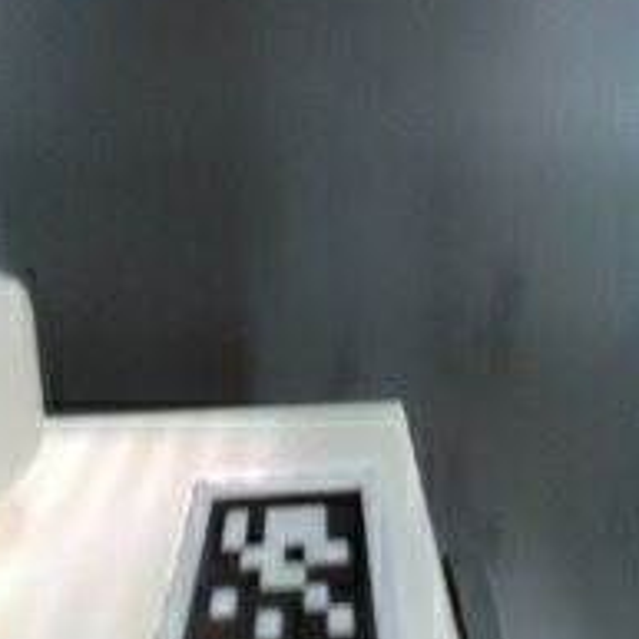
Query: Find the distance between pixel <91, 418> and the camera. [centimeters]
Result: 11.9
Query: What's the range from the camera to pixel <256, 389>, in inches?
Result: 4.7
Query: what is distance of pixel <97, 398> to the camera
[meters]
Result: 0.118
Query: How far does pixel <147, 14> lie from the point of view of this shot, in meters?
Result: 0.105
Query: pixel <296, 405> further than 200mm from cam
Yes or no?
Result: No.
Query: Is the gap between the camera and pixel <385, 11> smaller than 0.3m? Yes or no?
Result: Yes.
